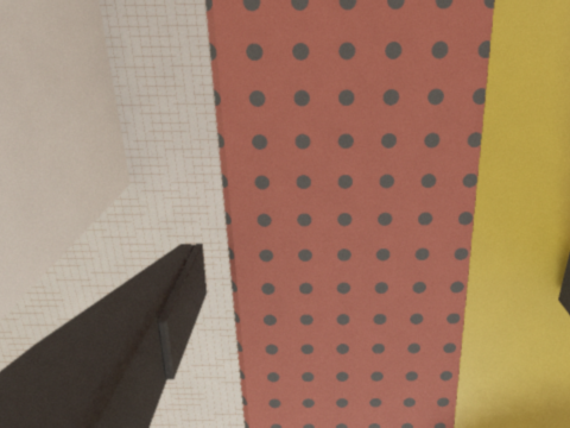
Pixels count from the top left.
Query: Does the gap between the lens and pixel <68, 52> exceed 40 centimetres?
Result: Yep.
Query: Does the gap between the lens and pixel <112, 163> exceed 50 centimetres?
Result: Yep.
Query: Does the gap between the lens and pixel <4, 46> exceed 70 centimetres?
Result: Nope.
Query: Does the gap between the lens and pixel <246, 158> exceed 5 centimetres?
Result: Yep.
Query: Does the gap between the lens and pixel <524, 44> exceed 22 centimetres?
Result: Nope.
Query: Does the gap between the lens and pixel <204, 394> exceed 48 centimetres?
Result: Yep.
Query: I'd like the distance from the camera to pixel <187, 54>. (in centimeters) Write numbers in words.
Result: Seventy-eight centimetres.
